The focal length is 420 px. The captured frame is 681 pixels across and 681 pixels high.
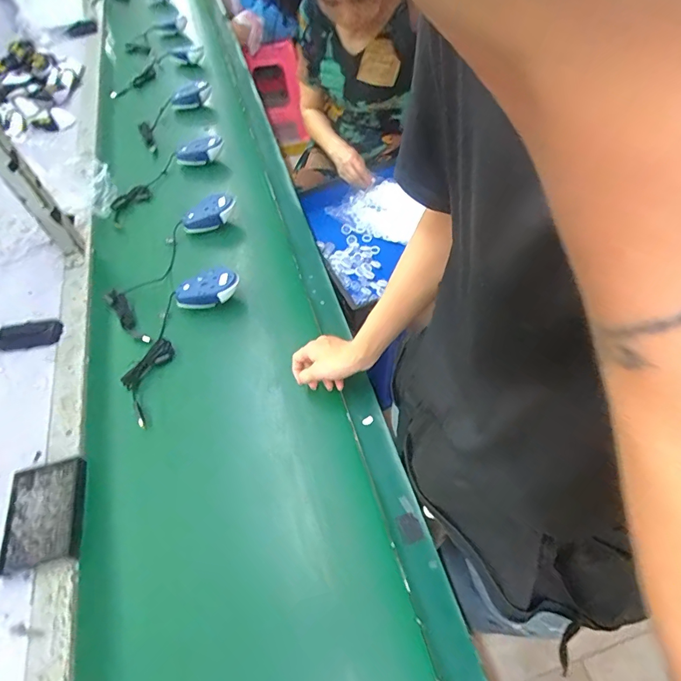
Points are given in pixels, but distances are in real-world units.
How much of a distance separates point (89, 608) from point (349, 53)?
122.0 cm

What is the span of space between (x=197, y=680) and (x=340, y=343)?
444mm

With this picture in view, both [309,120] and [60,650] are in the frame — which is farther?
[309,120]

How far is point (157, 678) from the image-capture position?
478 millimetres

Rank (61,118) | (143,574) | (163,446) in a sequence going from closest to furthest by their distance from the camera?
(143,574) → (163,446) → (61,118)

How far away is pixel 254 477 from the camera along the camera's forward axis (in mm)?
620

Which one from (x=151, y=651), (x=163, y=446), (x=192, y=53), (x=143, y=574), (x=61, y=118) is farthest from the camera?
(x=192, y=53)

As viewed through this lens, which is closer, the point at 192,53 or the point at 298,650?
the point at 298,650

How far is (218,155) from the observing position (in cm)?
102.8

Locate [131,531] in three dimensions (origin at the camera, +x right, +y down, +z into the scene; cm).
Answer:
(-28.5, 26.1, 57.1)

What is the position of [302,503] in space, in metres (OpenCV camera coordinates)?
(-0.055, 0.236, 0.605)

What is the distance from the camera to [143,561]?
0.554 meters

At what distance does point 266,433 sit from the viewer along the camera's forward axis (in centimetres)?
65.1

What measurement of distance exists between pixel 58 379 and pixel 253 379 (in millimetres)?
324

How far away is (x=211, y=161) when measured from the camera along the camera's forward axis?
1014 mm

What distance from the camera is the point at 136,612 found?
519 millimetres

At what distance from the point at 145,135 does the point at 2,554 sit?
40.11 inches

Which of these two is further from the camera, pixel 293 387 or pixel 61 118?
pixel 61 118

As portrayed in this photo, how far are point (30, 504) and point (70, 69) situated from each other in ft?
4.386

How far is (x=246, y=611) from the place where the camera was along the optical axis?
0.530 metres

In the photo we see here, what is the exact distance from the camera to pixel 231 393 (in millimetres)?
685

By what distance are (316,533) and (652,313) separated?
0.581m

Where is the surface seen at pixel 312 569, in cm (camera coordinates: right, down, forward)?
(-3.8, 30.4, 55.6)
